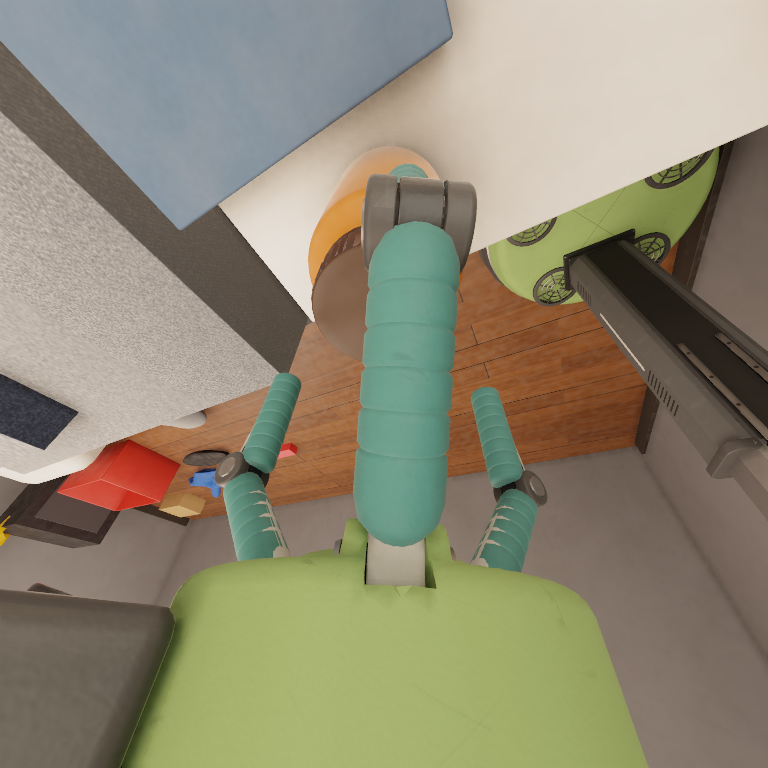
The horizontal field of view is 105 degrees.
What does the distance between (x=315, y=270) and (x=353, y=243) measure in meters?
0.04

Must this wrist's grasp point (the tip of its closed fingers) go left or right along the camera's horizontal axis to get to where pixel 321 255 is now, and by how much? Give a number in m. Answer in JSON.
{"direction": "left", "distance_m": 0.036}

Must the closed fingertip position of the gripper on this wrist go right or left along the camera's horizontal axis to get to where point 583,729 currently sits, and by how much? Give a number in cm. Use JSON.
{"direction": "right", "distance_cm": 1.8}

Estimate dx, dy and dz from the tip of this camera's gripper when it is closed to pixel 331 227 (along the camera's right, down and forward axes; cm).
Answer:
(-2.9, -6.0, 1.7)

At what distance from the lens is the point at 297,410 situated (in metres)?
1.88

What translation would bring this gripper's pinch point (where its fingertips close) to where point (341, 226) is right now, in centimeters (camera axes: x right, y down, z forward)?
(-2.4, -5.9, 1.4)

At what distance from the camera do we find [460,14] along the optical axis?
0.16 meters

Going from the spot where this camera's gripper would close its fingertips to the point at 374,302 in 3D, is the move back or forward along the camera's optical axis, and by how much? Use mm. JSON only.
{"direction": "back", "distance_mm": 88}

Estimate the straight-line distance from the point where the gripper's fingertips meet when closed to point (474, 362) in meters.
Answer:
1.46

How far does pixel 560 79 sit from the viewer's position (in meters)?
0.18

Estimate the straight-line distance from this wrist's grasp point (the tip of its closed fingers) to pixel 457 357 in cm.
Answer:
141.6

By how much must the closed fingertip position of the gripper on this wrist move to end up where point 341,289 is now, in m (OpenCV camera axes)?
(-0.023, -0.025, 0.006)

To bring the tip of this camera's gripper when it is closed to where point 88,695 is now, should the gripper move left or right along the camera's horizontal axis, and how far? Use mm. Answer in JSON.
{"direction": "left", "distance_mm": 34}

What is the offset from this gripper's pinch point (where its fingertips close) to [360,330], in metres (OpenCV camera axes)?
(-0.015, -0.009, 0.023)

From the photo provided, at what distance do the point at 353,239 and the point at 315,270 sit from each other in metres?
0.04

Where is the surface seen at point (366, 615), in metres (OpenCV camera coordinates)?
(-0.002, 0.026, 0.033)

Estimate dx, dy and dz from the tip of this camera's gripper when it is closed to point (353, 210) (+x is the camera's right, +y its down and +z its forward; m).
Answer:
(-0.018, -0.065, 0.011)

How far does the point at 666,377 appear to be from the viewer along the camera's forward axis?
553 millimetres

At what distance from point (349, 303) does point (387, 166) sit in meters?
0.09

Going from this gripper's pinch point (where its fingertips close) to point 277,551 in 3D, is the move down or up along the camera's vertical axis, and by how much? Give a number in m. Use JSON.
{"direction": "down", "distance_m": 0.067}
